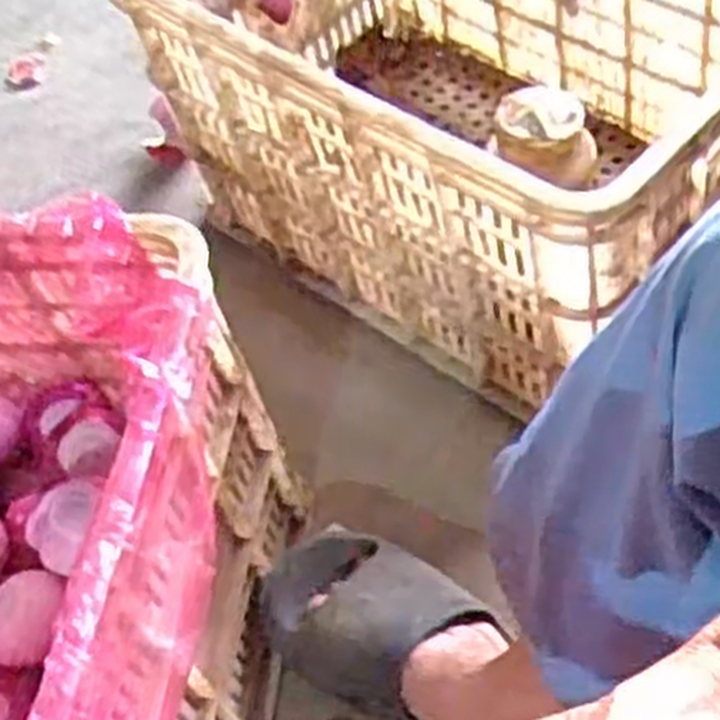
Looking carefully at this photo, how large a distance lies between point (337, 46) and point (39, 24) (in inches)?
17.32

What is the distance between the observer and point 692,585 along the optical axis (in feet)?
1.59

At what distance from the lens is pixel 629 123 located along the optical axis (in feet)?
3.51

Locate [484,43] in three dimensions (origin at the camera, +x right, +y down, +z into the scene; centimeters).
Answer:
(13.2, -33.1, 115.7)

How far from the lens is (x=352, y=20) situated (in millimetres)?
1137

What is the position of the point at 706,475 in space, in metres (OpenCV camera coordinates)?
(0.140, 0.047, 0.428)

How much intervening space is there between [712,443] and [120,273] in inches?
16.75

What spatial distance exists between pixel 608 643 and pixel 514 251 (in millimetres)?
297

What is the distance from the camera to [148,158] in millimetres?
1184

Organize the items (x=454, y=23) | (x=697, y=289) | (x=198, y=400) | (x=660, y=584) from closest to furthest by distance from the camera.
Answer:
(x=697, y=289)
(x=660, y=584)
(x=198, y=400)
(x=454, y=23)

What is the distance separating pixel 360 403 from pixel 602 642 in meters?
0.41

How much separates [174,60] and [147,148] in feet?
0.80

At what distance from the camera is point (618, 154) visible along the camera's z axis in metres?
1.05

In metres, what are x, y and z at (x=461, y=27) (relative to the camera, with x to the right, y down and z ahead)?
(0.109, -0.348, 1.164)

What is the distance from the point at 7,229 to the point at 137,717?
1.007 ft

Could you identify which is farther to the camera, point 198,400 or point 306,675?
point 306,675

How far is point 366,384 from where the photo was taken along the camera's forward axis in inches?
37.74

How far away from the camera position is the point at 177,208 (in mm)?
1208

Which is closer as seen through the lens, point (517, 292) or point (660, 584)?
point (660, 584)

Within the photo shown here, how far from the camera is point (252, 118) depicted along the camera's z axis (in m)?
0.92

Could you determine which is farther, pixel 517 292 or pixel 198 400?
pixel 517 292

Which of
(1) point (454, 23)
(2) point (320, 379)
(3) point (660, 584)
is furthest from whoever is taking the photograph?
(1) point (454, 23)

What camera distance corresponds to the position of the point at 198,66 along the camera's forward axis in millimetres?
919
